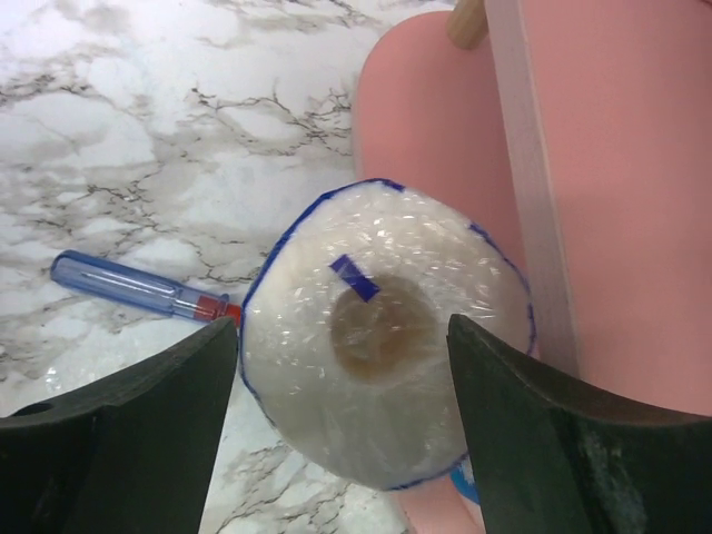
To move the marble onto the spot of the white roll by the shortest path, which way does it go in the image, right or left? right
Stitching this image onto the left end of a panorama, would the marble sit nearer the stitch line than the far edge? no
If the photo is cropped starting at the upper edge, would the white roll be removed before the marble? no
